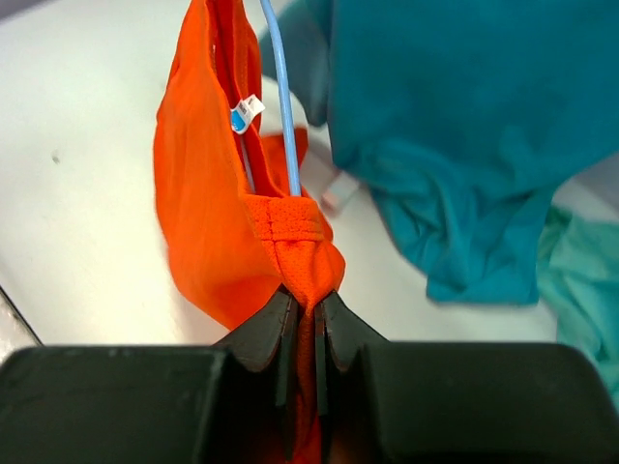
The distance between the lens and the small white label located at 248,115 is 17.4 cm.
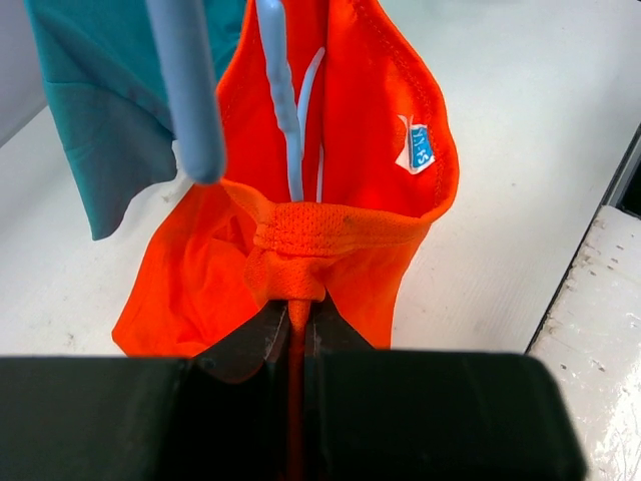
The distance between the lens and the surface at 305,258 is 11.2 cm.
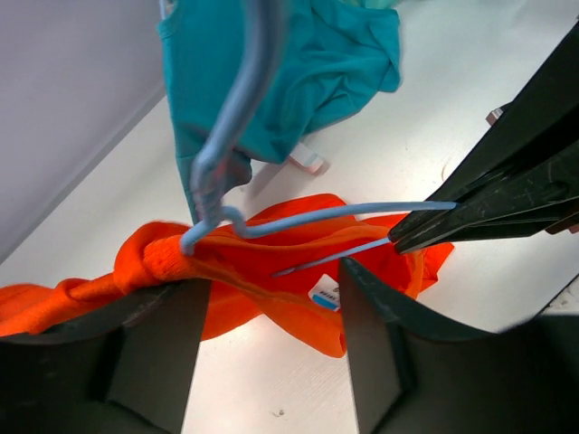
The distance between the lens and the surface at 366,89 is 57.7 cm.
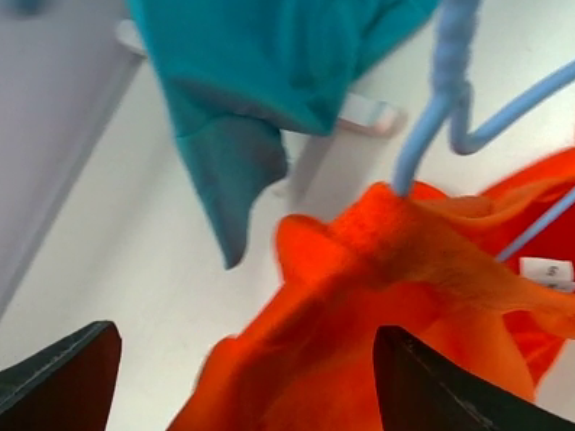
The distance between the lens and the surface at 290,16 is 61.2 cm.
